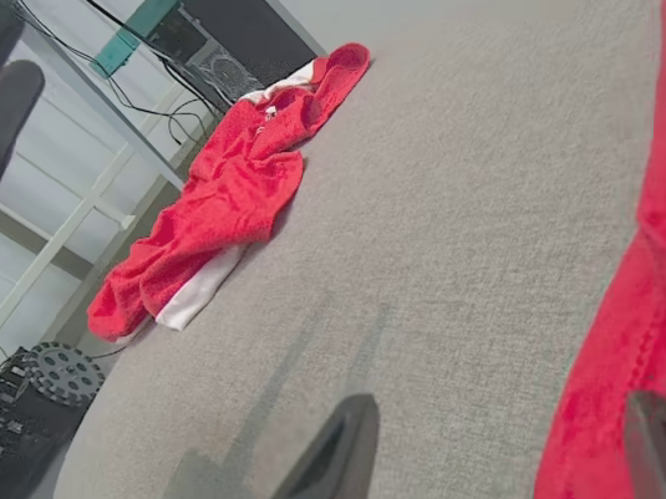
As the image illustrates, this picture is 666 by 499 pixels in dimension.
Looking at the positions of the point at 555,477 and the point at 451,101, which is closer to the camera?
the point at 555,477

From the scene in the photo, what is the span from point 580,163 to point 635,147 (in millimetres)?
19

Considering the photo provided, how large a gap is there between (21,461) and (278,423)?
1.593 m

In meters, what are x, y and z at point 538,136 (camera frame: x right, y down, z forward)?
(0.071, -0.041, 0.214)

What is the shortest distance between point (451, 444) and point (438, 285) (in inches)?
2.50

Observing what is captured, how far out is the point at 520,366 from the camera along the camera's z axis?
0.152 metres

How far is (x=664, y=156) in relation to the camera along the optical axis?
10.1cm

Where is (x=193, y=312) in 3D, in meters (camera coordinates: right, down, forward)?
(-0.081, 0.039, 0.397)

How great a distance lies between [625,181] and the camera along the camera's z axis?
16.3 cm

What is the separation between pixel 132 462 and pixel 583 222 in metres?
0.284

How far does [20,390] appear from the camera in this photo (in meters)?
1.542

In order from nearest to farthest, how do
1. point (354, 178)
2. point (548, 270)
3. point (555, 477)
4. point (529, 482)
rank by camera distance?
point (555, 477) < point (529, 482) < point (548, 270) < point (354, 178)

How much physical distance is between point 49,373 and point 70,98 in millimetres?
937

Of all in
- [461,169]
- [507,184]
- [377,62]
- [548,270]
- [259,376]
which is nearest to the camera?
[548,270]

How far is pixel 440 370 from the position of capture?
0.590 feet

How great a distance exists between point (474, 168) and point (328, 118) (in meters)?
0.232

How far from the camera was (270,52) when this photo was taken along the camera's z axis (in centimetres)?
146.4

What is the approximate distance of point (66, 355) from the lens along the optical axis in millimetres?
1619

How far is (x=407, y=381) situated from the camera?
0.191 meters

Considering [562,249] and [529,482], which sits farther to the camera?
[562,249]

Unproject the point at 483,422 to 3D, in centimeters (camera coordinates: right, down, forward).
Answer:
(3.8, 4.4, 15.2)

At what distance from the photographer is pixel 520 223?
19.0 cm

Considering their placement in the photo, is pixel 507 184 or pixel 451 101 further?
pixel 451 101
